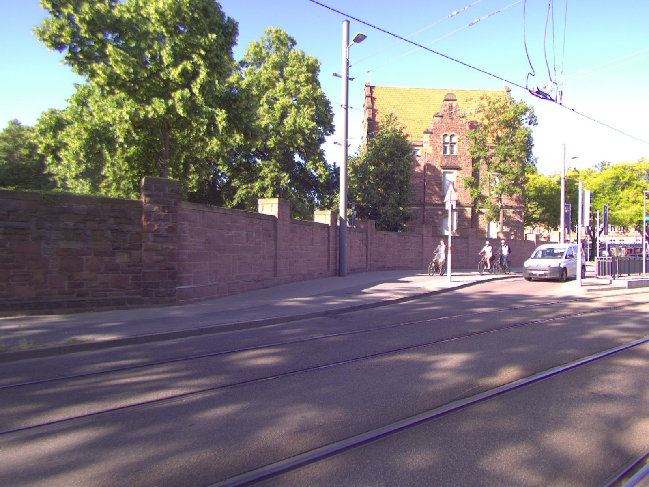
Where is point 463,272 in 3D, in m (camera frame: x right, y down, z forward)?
(7.23, 1.43, 20.45)

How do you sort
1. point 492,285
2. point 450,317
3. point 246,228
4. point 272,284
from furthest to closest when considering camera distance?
point 492,285 → point 272,284 → point 246,228 → point 450,317

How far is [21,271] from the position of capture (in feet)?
26.2

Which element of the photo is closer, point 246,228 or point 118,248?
point 118,248

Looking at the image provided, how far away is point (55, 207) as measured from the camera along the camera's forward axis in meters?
8.26

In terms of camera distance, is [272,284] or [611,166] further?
[611,166]

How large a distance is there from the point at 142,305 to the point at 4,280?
7.87ft

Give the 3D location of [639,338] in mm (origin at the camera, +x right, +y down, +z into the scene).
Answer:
(5420, 1567, 6578)

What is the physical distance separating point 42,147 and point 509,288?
63.9 ft

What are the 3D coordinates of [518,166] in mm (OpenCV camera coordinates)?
(17976, -6843, 36115)

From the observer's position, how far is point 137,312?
8.09m

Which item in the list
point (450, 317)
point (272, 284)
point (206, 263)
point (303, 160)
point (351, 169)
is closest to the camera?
point (450, 317)

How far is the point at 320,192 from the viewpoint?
34303 mm

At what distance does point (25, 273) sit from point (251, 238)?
540 centimetres

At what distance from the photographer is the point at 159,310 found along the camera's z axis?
8320mm

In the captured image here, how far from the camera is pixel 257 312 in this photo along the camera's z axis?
27.4 feet

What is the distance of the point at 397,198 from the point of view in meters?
26.0

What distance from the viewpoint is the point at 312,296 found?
10581 millimetres

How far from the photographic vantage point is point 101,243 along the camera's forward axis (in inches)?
341

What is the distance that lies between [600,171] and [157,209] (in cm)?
5608

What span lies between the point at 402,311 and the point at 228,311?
386 centimetres

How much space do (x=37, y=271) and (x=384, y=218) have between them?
19.4 m

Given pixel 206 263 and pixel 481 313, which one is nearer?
pixel 481 313
